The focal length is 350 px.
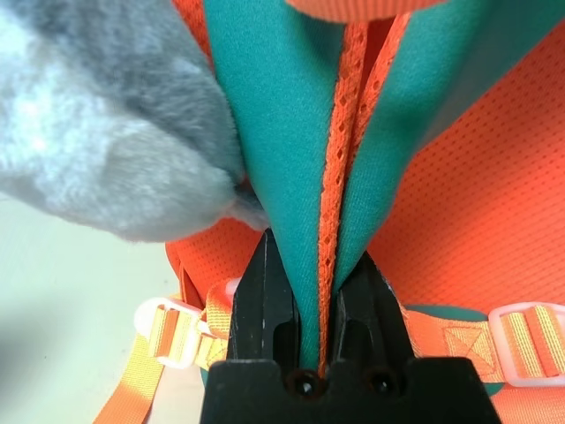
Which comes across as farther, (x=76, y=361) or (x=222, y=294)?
(x=76, y=361)

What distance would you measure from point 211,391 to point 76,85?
0.07 metres

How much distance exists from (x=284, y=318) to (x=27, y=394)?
253 millimetres

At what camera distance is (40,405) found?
0.23 metres

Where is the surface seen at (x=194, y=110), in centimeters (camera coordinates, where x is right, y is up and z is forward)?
(-2.0, 2.4, 8.5)

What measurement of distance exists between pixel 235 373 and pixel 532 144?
11.2cm

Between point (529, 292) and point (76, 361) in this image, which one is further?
point (76, 361)

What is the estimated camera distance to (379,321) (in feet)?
0.26

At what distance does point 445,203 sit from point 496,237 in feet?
0.08

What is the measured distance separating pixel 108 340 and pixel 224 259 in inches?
6.59

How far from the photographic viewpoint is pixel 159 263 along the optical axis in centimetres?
30.9

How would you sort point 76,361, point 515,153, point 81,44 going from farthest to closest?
point 76,361
point 515,153
point 81,44

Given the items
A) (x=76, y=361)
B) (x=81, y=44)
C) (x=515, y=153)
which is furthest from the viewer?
(x=76, y=361)

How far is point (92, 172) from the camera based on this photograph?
7.9cm

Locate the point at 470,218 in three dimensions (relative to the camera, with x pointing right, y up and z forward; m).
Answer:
(0.069, -0.003, 0.125)

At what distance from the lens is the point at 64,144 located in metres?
0.08

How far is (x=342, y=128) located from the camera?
73 mm

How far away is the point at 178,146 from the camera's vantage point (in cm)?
8.5

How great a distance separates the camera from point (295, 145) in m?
0.08

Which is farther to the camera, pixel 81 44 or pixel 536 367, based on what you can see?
pixel 536 367

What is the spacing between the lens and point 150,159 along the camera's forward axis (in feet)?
0.27

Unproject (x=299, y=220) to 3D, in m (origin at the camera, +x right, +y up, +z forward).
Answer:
(0.005, -0.002, 0.084)

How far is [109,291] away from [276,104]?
27.6cm
